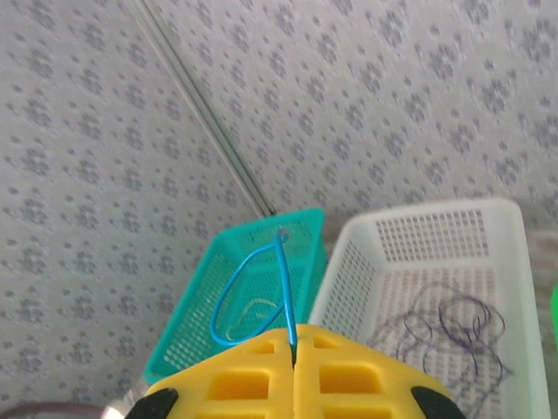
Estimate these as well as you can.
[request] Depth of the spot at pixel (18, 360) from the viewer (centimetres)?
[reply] 65.8 centimetres
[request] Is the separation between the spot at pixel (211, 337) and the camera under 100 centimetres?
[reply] yep
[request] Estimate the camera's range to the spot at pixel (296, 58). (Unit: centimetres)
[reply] 66.1 centimetres
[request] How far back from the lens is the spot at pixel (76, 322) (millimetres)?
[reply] 722 millimetres
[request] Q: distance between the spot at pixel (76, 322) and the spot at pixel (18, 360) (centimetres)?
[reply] 10.1 centimetres
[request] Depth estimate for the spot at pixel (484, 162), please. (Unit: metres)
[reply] 0.590 metres
